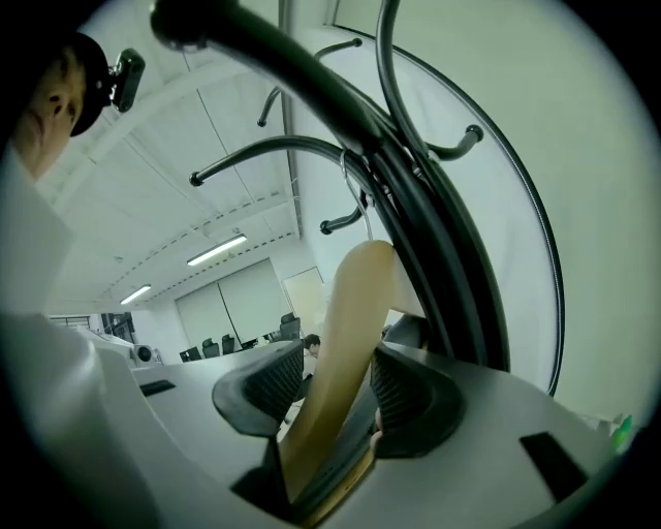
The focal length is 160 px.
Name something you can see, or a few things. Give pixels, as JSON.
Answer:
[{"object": "hanger", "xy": [346, 340]}]

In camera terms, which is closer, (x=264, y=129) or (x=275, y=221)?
(x=264, y=129)

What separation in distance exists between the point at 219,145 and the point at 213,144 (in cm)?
6.3

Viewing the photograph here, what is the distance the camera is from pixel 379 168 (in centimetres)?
11.0

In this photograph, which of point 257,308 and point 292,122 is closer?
point 292,122

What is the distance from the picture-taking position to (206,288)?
3547mm

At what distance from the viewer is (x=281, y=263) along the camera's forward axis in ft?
12.530

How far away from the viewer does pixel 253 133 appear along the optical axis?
118.0cm

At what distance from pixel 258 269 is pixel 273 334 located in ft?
5.503

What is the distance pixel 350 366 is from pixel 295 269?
387.9 centimetres

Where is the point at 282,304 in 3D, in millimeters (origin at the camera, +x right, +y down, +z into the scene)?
(-1225, 1020, 3722)

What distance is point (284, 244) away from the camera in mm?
3902

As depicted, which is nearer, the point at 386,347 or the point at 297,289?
the point at 386,347

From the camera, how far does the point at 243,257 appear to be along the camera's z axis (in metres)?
3.704

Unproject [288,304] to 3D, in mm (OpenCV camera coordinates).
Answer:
(-1070, 1019, 3742)

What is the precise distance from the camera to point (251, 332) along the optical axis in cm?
352.8

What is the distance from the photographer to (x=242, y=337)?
3472 millimetres

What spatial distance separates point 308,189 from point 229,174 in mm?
987
